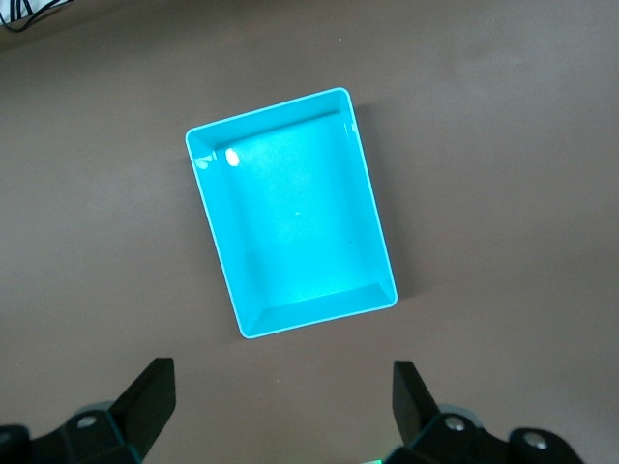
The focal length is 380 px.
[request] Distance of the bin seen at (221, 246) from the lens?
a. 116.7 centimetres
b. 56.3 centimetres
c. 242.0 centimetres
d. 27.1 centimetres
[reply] b
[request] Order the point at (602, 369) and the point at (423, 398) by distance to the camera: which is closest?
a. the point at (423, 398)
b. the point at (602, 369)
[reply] a
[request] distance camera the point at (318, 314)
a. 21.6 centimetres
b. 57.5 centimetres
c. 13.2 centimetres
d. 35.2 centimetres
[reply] b
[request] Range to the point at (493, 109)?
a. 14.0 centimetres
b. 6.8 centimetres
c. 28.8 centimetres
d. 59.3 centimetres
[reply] d
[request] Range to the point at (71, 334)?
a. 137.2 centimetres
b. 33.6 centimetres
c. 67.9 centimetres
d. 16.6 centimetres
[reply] c
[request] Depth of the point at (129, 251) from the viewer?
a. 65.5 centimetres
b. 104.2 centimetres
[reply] a
